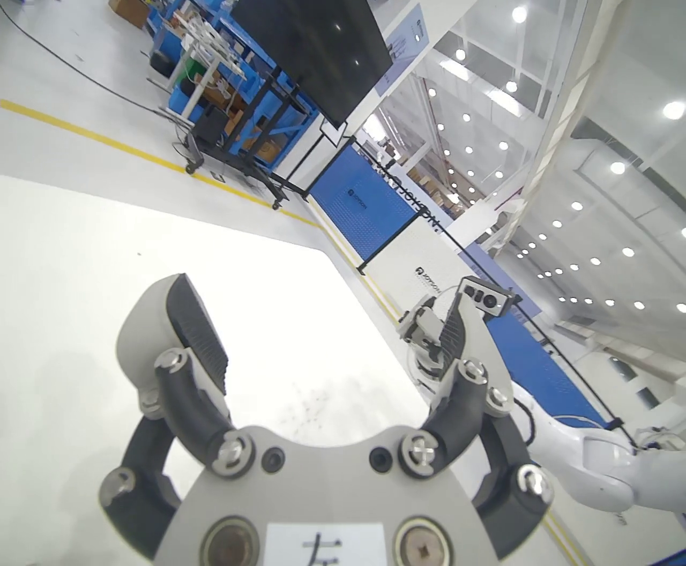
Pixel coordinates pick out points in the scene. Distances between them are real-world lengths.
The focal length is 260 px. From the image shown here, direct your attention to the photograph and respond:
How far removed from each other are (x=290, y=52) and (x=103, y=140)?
1.440 m

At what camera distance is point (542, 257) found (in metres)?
5.926

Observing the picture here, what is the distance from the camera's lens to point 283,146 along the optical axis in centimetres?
306.4

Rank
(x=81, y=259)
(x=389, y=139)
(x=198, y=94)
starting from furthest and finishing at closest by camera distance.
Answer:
(x=389, y=139)
(x=198, y=94)
(x=81, y=259)

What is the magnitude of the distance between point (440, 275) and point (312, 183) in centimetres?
217.6

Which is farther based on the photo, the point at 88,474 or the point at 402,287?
the point at 402,287

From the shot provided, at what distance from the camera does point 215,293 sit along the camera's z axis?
0.372 meters

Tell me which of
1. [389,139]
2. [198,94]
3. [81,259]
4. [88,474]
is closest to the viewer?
[88,474]

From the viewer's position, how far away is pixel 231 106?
265.9 centimetres

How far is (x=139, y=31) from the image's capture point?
136.11 inches

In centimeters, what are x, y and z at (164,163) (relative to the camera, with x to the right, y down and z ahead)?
(-121.6, -85.8, 178.2)

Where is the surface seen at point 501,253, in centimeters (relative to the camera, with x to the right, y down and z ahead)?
(423.9, -73.3, 634.4)

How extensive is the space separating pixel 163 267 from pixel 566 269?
7812 millimetres

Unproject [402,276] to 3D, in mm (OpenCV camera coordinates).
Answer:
(862, -84, 3223)

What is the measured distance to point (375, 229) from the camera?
3321 mm

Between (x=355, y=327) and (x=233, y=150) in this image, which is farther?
(x=233, y=150)

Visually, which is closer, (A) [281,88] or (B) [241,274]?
(B) [241,274]

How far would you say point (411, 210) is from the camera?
122.15 inches

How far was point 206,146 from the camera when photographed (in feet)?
6.982

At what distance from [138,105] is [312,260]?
2.542m

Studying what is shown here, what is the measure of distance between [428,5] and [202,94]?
2.538 meters

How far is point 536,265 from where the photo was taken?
19.729 feet

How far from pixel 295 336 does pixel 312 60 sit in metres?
2.433
